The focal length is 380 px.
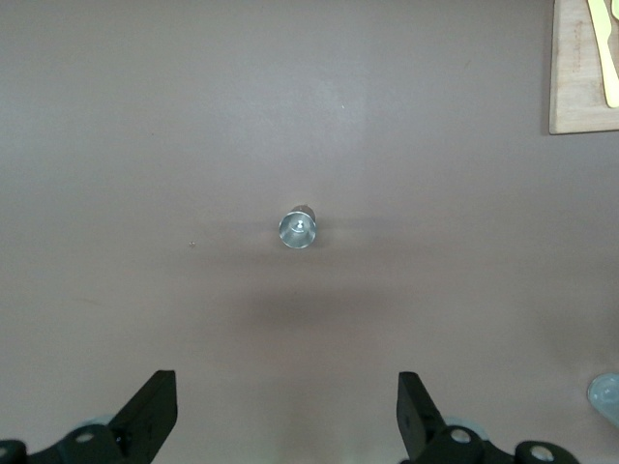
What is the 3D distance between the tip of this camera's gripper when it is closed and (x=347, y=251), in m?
0.447

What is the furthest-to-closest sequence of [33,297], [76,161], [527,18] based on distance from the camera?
1. [33,297]
2. [76,161]
3. [527,18]

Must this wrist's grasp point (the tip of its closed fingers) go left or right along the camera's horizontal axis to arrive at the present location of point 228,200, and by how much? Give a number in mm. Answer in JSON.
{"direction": "left", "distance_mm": 123}

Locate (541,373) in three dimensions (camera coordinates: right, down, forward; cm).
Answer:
(39.3, 23.7, 63.9)

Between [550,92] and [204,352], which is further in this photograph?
[204,352]

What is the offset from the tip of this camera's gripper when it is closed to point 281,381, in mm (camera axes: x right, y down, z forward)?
(-44, 189, 482)

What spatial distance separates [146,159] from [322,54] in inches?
12.30

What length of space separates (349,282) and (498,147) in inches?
12.31

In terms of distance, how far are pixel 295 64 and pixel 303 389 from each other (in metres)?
0.530

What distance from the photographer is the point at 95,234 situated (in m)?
0.603

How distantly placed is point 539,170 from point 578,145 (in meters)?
0.069

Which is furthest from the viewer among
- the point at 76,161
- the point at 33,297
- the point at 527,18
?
the point at 33,297

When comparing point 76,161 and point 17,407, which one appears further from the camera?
point 17,407

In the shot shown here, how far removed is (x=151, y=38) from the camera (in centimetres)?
54.9

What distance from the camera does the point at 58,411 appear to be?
0.662 metres

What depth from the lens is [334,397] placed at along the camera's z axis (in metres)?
0.651

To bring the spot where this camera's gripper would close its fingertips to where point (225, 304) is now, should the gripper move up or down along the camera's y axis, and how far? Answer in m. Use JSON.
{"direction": "down", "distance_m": 0.052}

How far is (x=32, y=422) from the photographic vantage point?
2.185 feet

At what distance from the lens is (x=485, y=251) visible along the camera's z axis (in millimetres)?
602

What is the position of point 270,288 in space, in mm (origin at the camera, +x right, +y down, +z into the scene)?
(-70, 86, 616)

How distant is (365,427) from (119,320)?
46.5 cm

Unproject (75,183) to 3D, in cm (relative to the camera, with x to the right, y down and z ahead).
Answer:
(-37.6, -8.4, 58.8)

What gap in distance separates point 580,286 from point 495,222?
18.4 centimetres

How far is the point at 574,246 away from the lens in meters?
0.599

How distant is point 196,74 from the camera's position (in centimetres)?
55.7

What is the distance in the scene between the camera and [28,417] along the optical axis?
664mm

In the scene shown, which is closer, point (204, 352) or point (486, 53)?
point (486, 53)
